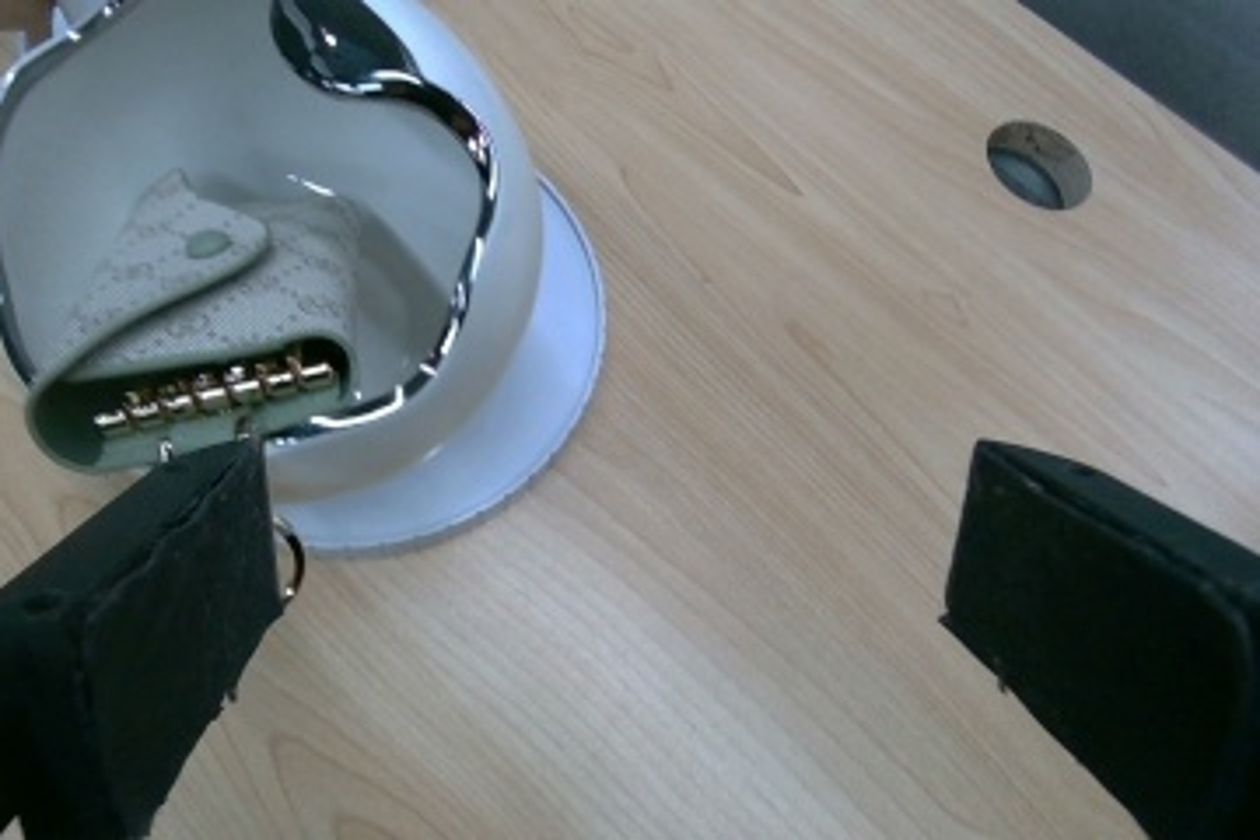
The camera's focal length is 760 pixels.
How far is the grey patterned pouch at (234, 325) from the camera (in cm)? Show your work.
Real span: about 5.8 cm
Opposite edges: (72, 317), (352, 332)
Apparent span = sqrt((352 - 72)^2 + (332 - 317)^2) = 280 px
Depth = focal length * real span / apparent span = 760 * 5.8 / 280 = 15.7 cm
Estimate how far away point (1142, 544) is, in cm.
6.6
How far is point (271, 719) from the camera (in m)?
0.21
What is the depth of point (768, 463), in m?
0.26
